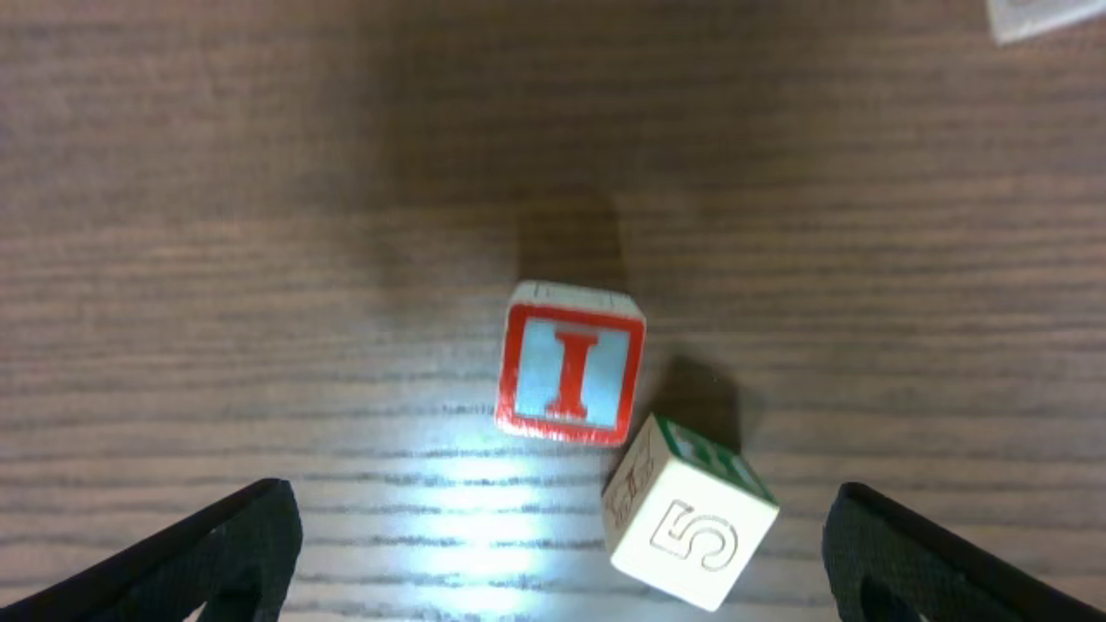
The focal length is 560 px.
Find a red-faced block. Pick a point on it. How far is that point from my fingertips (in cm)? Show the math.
Where the fingertips would meet: pixel (551, 509), depth ≈ 9.5 cm
Red-faced block: pixel (574, 344), depth ≈ 12.1 cm
Ahead = object depth − fingertip depth = 12.1 − 9.5 = 2.6 cm
Right of the fingertips ≈ 0.5 cm
Down from the fingertips ≈ -2.7 cm
Total distance = √(ahead² + right² + down²) = √(2.6² + 0.5² + (-2.7)²) = 3.8 cm
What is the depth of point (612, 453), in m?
0.159
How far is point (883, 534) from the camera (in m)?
0.078
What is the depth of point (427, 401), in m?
0.157
